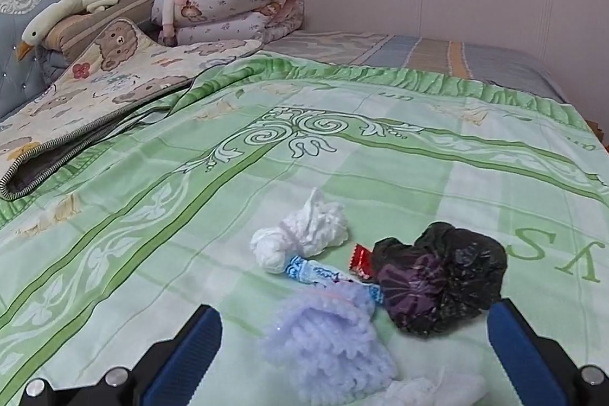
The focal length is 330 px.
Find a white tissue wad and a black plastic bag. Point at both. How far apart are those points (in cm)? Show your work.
White tissue wad: pixel (299, 233), depth ≈ 25.0 cm
Black plastic bag: pixel (441, 277), depth ≈ 19.2 cm
Offset across the image ≈ 9.6 cm
Depth offset = 25.0 − 19.2 = 5.8 cm
Distance = √(offset across the image² + depth offset²) = √(9.6² + 5.8²) = 11.2 cm
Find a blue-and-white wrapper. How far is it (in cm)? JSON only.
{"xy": [319, 274], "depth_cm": 23.0}
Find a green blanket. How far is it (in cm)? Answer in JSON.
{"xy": [137, 255], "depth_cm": 26.1}
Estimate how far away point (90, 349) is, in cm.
17.5
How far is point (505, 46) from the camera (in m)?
1.289
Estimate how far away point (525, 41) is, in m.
1.232
